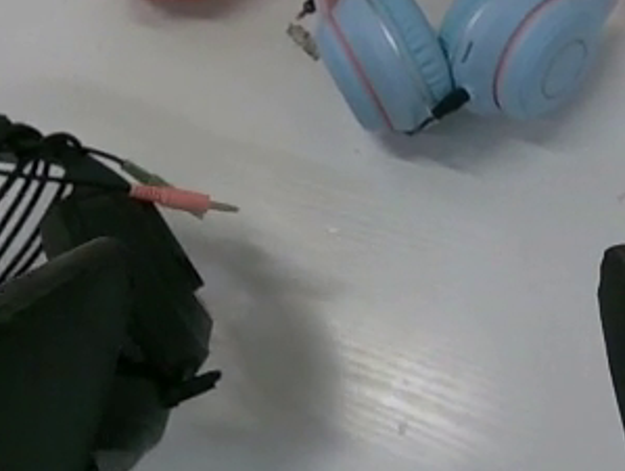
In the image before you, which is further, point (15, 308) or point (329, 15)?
point (329, 15)

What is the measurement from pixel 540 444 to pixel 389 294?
104 millimetres

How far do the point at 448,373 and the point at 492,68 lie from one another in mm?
150

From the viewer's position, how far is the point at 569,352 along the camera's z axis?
0.393 metres

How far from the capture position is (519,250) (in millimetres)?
414

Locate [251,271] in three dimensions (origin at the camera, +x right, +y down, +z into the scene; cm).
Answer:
(-3.2, 1.9, 45.3)

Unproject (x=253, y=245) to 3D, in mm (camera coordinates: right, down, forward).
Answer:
(-31, 5, 457)

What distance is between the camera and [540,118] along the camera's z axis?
1.415 feet

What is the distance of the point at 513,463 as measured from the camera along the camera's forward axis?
0.387 metres

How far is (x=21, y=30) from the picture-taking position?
1.801ft

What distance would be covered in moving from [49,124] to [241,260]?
0.162 meters

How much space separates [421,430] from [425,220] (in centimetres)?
10.6

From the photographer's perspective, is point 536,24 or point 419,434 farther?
point 419,434

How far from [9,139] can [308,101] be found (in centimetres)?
17.2

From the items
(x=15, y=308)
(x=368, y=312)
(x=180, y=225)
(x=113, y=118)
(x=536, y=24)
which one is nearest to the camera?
(x=15, y=308)

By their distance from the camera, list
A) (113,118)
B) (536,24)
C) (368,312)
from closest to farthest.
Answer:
(536,24)
(368,312)
(113,118)

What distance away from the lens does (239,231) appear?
462 mm

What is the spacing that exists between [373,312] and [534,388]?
89mm

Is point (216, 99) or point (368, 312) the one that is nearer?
point (368, 312)

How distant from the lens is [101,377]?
144 millimetres

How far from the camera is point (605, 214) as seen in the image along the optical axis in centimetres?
40.7

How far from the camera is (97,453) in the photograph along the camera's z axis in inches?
11.87

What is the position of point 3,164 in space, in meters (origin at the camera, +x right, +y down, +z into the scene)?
(-0.140, -0.033, 0.385)
